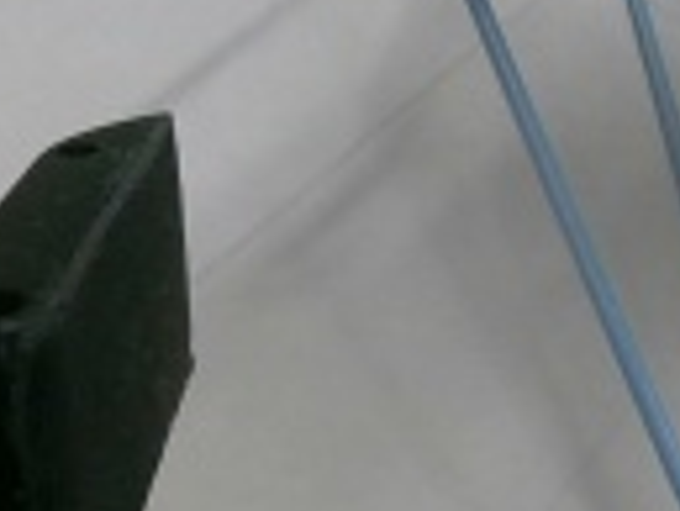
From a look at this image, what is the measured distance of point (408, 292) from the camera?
0.265 metres

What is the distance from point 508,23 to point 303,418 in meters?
0.136

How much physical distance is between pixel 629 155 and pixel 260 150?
96 millimetres

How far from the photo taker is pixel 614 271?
0.903 ft

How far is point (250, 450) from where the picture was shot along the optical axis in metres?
0.238

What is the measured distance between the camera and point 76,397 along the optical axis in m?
0.085

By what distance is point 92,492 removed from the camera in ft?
0.293

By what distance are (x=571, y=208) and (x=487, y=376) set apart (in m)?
0.055

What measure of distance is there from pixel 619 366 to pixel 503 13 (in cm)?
11.3

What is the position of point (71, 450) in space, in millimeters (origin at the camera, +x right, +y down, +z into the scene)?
(-19, 14, 85)

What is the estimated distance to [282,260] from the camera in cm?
26.6

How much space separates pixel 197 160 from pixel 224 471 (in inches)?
3.18

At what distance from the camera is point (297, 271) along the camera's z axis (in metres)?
0.265

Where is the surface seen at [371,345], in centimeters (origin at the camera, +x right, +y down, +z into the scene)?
(0.8, 2.0, 25.6)

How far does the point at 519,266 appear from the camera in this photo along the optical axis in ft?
0.894

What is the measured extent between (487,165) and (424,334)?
2.12 inches

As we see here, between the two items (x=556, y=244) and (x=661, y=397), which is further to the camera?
(x=556, y=244)

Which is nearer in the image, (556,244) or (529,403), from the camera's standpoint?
(529,403)

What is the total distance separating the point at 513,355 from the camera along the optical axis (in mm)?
259

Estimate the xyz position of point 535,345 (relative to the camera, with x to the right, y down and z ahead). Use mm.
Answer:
(45, 21, 261)
